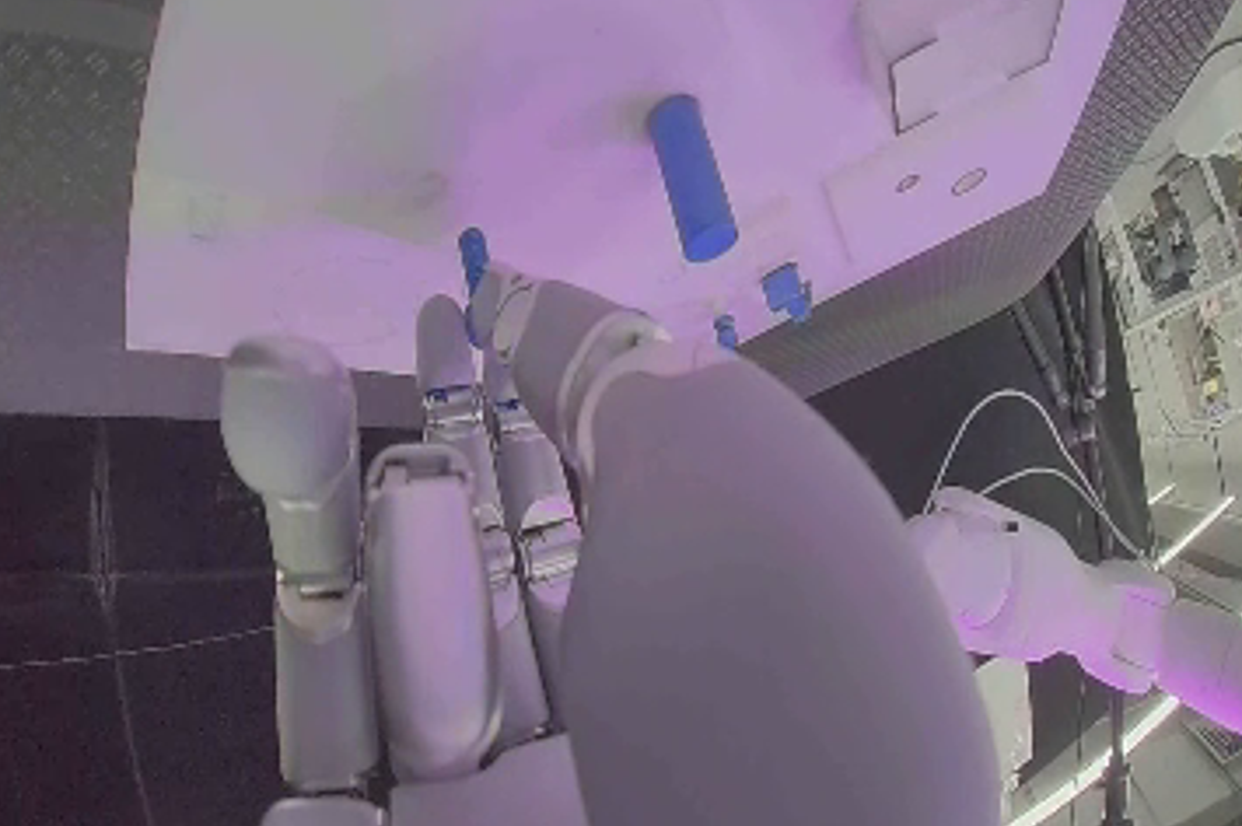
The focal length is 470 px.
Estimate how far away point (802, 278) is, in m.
0.289
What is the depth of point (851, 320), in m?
0.435
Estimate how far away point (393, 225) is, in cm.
15.3
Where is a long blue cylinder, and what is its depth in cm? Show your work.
Location: (694, 187)
Endpoints: (669, 96), (715, 257)
Apparent span = √((715 − 669)² + (257 − 96)²) = 167 px
True span ≈ 4.3 cm
Depth = focal length × true span / apparent span = 470 × 4.3 / 167 = 12.1 cm
